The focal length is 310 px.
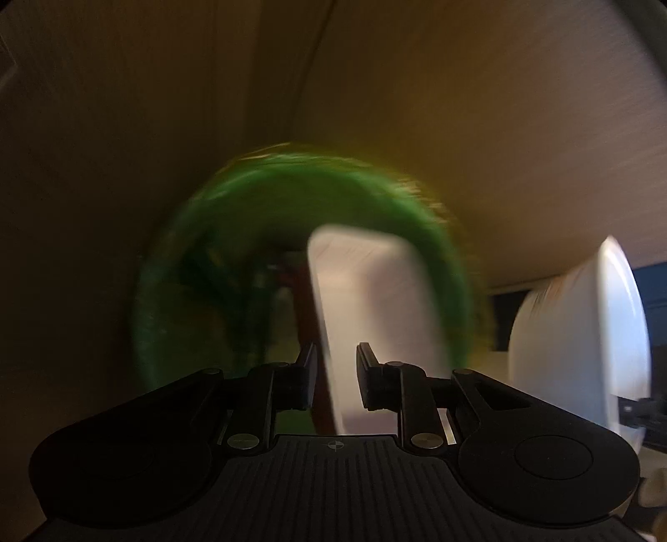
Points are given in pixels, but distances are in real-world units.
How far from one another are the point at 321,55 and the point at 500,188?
19.0 centimetres

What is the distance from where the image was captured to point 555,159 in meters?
0.187

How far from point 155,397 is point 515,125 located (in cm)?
25.5

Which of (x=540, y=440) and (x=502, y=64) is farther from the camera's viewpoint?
(x=502, y=64)

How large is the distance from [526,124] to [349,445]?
0.228 m

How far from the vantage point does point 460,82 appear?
0.172m

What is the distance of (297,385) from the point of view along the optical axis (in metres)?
0.102

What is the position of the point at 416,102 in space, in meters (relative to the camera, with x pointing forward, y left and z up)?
(0.206, -0.062, 0.130)

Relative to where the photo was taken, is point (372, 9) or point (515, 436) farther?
point (372, 9)

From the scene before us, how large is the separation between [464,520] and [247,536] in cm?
3.6

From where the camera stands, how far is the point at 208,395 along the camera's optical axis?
0.078m

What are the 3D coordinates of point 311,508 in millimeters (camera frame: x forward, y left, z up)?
(43, 4, -40)

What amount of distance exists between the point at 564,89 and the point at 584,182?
3.58 inches

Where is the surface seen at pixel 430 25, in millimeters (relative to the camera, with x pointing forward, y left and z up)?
(139, -58, 151)

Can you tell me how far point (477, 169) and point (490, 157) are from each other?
0.020 m

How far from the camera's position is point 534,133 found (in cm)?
17.9

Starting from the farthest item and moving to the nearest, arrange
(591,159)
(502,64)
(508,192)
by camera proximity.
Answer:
(508,192)
(591,159)
(502,64)

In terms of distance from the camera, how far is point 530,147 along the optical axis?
19.2cm

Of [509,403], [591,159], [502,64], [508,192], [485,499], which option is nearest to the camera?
[485,499]

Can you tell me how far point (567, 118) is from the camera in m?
0.150

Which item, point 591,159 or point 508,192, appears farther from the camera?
point 508,192

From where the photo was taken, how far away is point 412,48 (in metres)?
0.162

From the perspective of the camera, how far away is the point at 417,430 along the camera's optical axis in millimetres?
67
